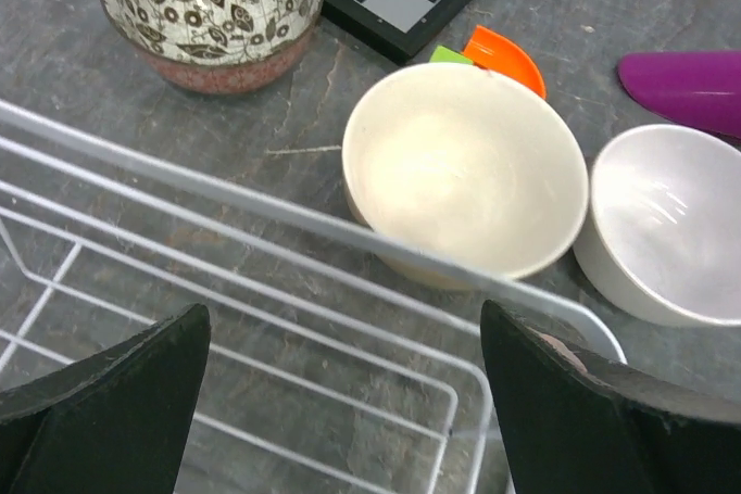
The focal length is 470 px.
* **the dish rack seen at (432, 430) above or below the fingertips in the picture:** below
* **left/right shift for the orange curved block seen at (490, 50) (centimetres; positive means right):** 9.7
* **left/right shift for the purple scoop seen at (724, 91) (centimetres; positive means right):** 24.9
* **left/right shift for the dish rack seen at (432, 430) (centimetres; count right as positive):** 4.3
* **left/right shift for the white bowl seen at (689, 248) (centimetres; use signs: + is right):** 20.2
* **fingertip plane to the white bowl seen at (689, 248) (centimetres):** 9.6
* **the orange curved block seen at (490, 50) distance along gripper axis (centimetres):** 22.3
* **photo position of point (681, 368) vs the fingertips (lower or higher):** lower
